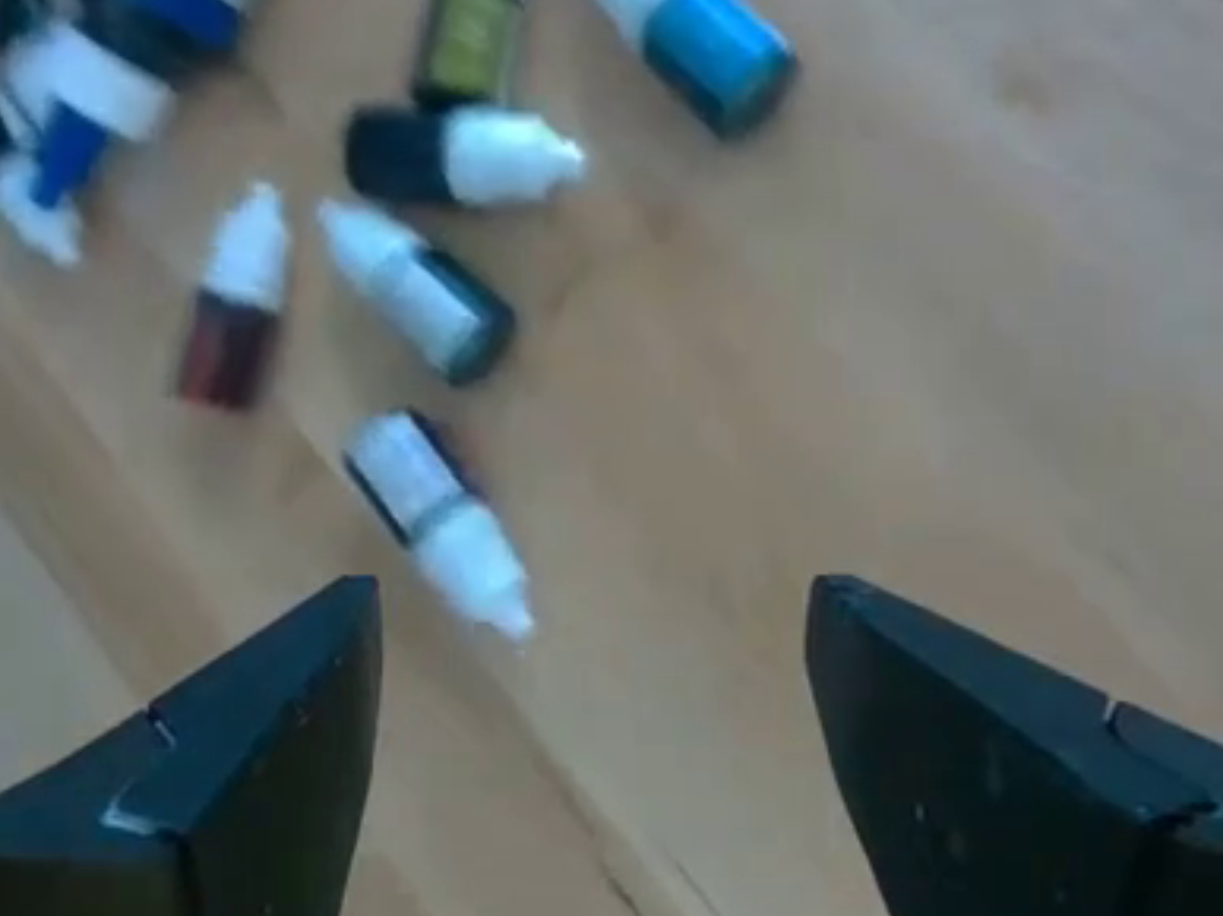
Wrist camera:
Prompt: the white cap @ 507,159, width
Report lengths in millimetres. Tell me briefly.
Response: To grasp the white cap @ 507,159, the gripper must open about 16 mm.

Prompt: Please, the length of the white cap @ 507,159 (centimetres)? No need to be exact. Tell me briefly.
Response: The maximum extent of the white cap @ 507,159 is roughly 3 cm.

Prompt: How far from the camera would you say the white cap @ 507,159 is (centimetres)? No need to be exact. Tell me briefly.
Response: The camera sees the white cap @ 507,159 at a depth of 19 cm.

